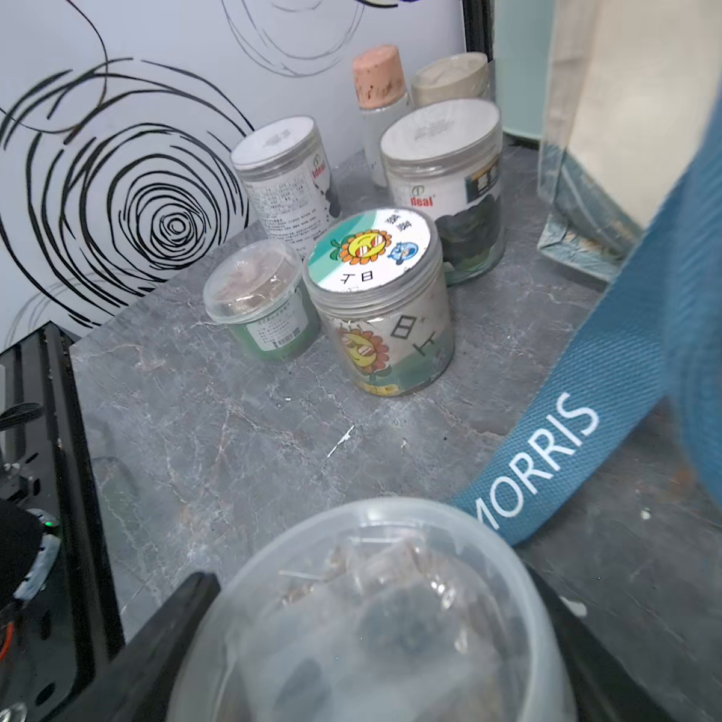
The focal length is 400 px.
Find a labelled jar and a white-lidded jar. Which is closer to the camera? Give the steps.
Labelled jar: pixel (373, 266), depth ≈ 22.7 cm
White-lidded jar: pixel (277, 159), depth ≈ 34.2 cm
Comparison: 22.7 < 34.2
Answer: labelled jar
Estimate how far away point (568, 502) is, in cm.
20.3
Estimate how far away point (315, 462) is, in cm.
26.1
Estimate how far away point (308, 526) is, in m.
0.099
